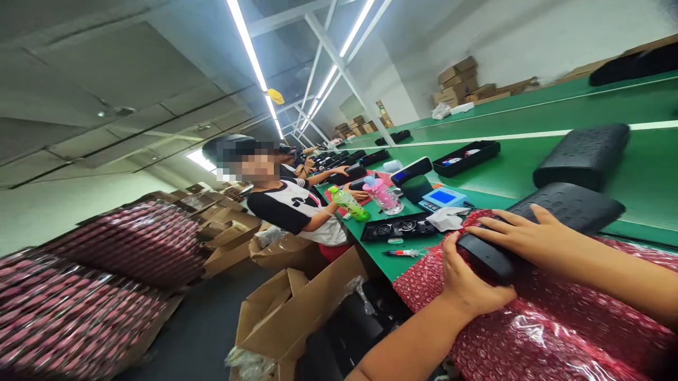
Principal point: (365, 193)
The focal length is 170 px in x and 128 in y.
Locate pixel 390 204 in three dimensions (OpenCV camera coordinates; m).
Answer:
(0.083, 0.049, 0.550)

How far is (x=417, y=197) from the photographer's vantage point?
555 millimetres

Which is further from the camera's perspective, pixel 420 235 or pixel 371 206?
pixel 371 206

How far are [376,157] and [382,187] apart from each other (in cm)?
84.5

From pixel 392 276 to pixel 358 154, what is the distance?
1539mm

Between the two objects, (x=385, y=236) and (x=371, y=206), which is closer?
(x=385, y=236)

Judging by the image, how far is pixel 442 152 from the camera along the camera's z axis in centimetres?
115.8

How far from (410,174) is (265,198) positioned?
0.591 metres

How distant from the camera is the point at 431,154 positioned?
1.189 m

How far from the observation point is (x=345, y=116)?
7.089 m

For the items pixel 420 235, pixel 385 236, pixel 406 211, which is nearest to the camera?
pixel 420 235

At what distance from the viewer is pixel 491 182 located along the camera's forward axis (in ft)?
2.102

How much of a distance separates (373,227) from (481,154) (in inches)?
21.12

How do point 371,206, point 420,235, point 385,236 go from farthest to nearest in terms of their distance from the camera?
point 371,206, point 385,236, point 420,235

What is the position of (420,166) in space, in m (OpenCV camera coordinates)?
(0.222, -0.142, 0.668)

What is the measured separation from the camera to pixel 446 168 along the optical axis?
658 millimetres

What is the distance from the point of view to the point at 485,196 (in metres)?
0.504

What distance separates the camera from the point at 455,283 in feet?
0.813

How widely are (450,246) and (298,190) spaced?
741 mm

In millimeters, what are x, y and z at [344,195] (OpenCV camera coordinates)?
(-70, 13, 582)

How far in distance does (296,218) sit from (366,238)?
34.1 cm

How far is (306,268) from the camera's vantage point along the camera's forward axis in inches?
48.87

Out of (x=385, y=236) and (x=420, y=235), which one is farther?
(x=385, y=236)
